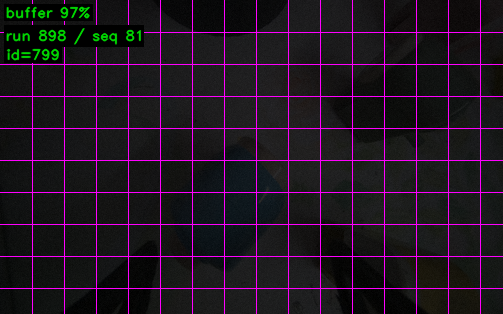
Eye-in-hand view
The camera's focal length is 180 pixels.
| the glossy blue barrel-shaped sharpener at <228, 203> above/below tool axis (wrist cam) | up: 2.1 cm |
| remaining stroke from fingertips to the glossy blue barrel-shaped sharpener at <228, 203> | 1.2 cm |
